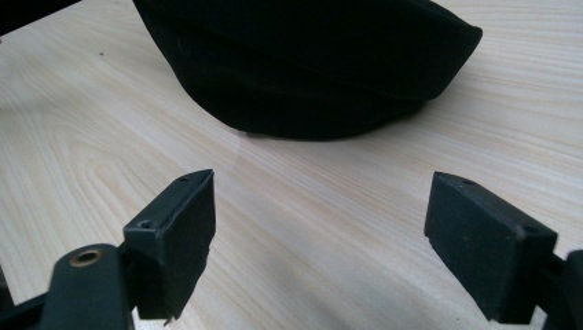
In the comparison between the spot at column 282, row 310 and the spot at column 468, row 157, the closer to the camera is the spot at column 282, row 310.
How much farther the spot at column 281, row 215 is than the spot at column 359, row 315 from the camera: four centimetres.
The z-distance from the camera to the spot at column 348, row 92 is sixteen centimetres.
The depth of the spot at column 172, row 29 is fourteen centimetres.
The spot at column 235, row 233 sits fifteen centimetres from the camera.
